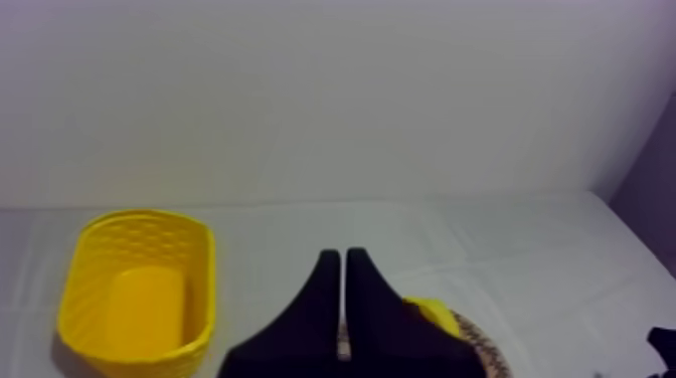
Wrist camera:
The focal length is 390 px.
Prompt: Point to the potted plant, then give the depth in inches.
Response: no potted plant in view

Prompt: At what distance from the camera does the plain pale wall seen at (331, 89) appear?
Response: 26 in

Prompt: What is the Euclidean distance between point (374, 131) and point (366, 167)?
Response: 3 in

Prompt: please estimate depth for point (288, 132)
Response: 27 in

